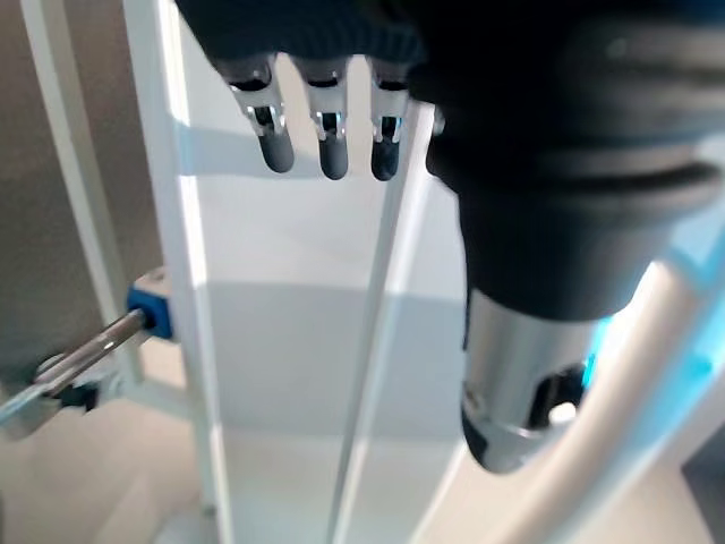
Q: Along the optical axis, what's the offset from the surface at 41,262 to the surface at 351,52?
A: about -42.5 cm
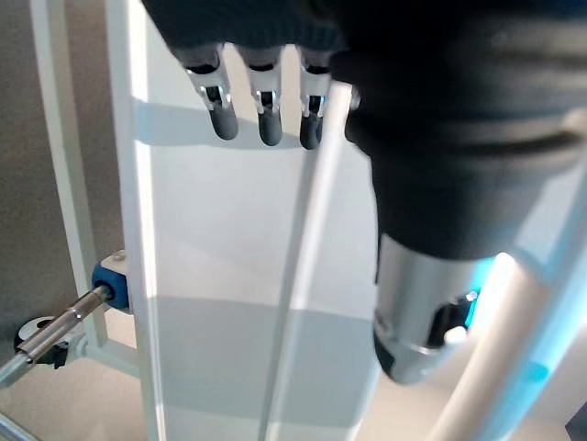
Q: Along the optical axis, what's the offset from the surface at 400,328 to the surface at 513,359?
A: about 9.6 cm
